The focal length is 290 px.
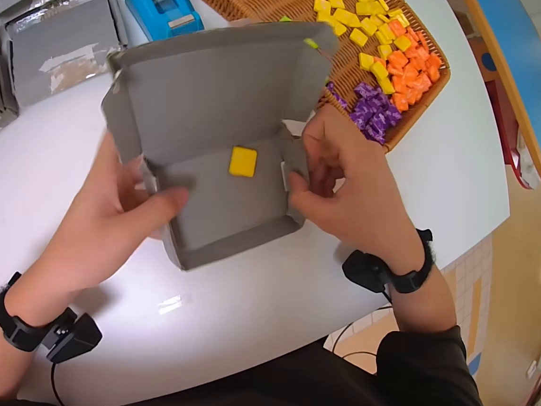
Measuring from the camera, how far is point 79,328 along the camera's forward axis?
0.202 m

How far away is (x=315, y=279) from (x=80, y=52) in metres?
0.352

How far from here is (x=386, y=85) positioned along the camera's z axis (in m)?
0.334

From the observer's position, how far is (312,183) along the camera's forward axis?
0.901ft

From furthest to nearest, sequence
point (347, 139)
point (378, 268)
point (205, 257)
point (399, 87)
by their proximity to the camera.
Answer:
point (399, 87)
point (378, 268)
point (205, 257)
point (347, 139)

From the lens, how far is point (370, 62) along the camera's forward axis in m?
0.329

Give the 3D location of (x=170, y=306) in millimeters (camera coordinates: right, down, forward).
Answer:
(-103, 109, 283)

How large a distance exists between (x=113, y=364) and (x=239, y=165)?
262 mm

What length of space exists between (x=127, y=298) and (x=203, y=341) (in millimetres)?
98

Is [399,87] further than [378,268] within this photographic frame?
Yes

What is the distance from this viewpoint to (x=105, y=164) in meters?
0.186

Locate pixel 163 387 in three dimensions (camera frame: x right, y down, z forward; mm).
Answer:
(-117, 218, 278)

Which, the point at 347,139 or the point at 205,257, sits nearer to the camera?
the point at 347,139

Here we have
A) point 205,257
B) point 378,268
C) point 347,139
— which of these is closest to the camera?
point 347,139

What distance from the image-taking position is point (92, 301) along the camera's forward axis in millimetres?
257

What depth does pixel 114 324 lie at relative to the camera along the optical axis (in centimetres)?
26.5

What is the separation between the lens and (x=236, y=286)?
30.2cm

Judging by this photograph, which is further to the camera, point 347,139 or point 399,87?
point 399,87

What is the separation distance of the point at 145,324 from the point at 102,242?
0.154 m

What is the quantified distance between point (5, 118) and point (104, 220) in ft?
0.640

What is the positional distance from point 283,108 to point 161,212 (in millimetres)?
126

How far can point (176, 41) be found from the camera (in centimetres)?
11.9

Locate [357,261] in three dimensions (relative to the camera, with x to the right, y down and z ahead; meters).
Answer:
(0.095, 0.060, 0.301)
